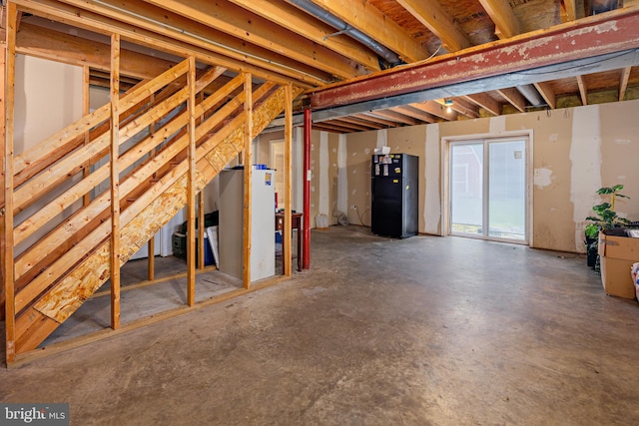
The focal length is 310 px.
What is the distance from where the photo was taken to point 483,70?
279 cm

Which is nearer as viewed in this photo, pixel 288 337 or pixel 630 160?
pixel 288 337

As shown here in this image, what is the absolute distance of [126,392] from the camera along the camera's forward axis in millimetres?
1774

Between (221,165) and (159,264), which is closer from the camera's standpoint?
(221,165)

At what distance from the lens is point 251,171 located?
3381 millimetres

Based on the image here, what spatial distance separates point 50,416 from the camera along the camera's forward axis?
5.30ft

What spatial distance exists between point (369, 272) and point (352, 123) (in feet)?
12.9

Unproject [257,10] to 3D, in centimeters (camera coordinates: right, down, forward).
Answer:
(-45, -147, 225)

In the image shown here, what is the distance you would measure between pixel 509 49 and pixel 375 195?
14.2 feet

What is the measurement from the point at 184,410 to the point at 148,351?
0.76 m

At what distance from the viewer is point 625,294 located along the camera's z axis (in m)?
3.17

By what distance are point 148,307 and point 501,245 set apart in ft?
18.7

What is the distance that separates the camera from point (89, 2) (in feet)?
6.95

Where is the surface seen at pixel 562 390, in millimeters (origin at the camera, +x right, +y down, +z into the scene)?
(1407, 1029, 1800)

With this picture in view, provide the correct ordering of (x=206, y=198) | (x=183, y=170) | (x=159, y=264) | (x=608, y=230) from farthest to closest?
(x=206, y=198) → (x=159, y=264) → (x=608, y=230) → (x=183, y=170)

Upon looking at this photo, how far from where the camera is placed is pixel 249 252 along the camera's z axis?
342cm

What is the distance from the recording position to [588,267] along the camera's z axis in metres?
4.27

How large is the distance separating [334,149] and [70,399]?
7.30 m

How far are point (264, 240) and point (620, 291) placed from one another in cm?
384

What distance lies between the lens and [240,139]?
3.34m

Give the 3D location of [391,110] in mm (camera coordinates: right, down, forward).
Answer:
(1285, -1826, 5520)

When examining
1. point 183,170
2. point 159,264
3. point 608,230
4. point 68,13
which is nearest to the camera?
point 68,13

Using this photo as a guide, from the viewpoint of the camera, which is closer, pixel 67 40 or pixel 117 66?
pixel 117 66
